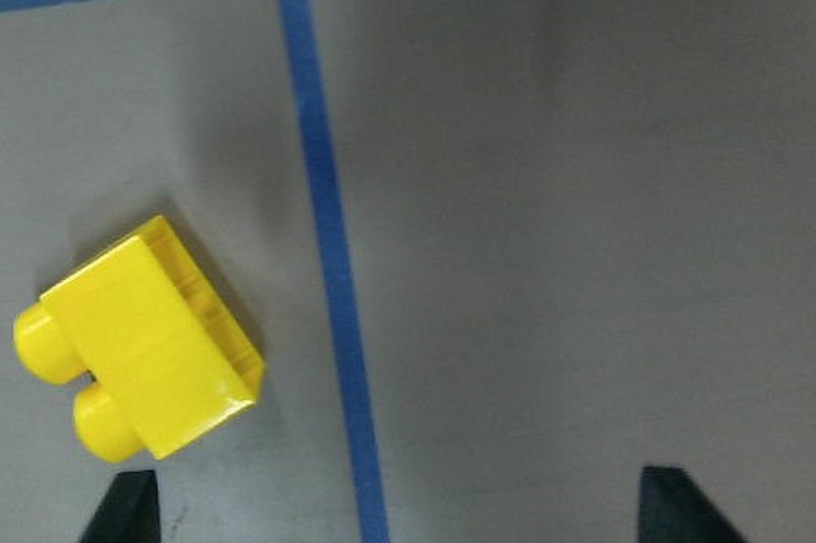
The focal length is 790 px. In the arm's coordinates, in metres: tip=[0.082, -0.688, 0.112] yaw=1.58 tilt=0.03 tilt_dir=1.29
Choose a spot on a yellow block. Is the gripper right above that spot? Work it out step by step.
Yellow block: pixel (143, 353)
Going straight down, the gripper lands at: (371, 323)
Gap right in the picture ~ -0.071 m
Gap up in the picture ~ 0.002 m
Picture right, in the arm's axes = (cos(yaw), sin(yaw)) = (cos(1.58), sin(1.58)) = (-0.009, 1.000)
Picture up, in the arm's axes = (-sin(yaw), cos(yaw)) = (-1.000, -0.009)
Move = gap right * picture right + gap up * picture up = -0.071 * (-0.009, 1.000) + 0.002 * (-1.000, -0.009) = (-0.001, -0.071) m
Target = tip + move = (0.082, -0.688) + (-0.001, -0.071) = (0.081, -0.759) m
Distance to move = sqrt((-0.001)**2 + (-0.071)**2) = 0.071 m
Lined up (within 0.02 m)? 0.071 >= 0.02, so no
